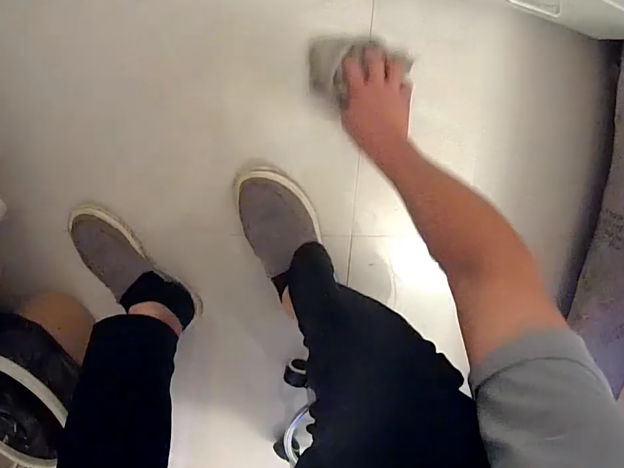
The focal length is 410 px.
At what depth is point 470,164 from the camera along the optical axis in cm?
66.8

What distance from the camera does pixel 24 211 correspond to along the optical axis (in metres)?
0.591

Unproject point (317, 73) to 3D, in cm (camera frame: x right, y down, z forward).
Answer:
(0.6, -23.4, 57.1)

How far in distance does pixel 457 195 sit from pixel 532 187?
14.53 inches

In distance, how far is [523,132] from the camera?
2.068 feet

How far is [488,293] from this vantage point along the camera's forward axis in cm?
31.2

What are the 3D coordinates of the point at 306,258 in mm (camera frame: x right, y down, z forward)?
(-8, 31, 537)

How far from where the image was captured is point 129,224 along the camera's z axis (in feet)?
2.152

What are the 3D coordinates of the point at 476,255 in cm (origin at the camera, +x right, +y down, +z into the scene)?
(14.4, 2.0, 34.2)

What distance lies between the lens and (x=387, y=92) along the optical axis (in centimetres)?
53.7

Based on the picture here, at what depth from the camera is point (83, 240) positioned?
0.592m

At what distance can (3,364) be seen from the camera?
0.395 meters

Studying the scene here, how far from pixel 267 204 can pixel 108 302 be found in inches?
11.77

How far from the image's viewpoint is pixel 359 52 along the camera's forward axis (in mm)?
571
